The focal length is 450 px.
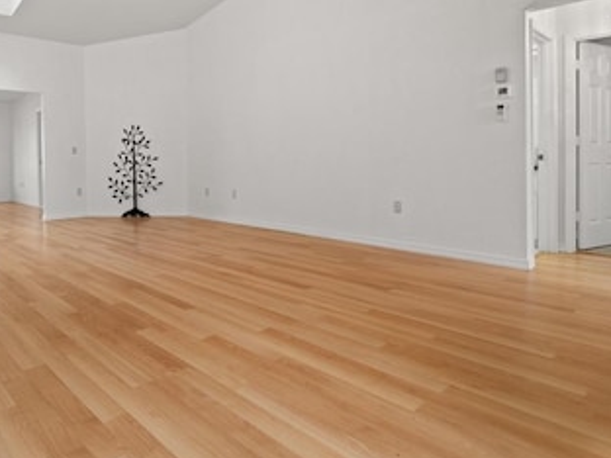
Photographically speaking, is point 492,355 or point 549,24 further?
point 549,24

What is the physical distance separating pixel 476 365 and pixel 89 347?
187cm

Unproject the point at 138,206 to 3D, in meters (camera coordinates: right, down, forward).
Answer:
(-2.89, -0.39, 7.23)

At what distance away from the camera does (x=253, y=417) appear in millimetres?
1808

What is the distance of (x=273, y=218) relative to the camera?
6.09m

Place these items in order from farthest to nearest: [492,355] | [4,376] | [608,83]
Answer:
[608,83] > [492,355] > [4,376]

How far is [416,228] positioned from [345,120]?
1363 mm

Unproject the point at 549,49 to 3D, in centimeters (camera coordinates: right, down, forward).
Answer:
(226, -182, 496)

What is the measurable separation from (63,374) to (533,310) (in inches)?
111

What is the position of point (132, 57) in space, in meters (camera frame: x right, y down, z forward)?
(-2.92, -2.87, 6.79)

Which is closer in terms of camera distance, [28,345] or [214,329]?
[28,345]

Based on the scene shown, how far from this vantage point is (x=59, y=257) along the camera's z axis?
4.15m

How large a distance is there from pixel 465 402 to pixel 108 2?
238 inches

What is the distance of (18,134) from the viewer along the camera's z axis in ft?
28.9

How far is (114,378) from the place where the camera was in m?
1.97

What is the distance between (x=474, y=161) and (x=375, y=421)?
3239 mm

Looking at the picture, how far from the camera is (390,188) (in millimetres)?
5019

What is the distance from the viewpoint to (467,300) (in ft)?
11.3

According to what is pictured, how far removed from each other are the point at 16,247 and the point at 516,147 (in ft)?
16.5

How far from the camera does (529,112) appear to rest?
14.1 ft

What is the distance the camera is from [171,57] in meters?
6.82

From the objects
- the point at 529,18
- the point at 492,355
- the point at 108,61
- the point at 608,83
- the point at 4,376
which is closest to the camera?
the point at 4,376

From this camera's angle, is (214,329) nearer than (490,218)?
Yes
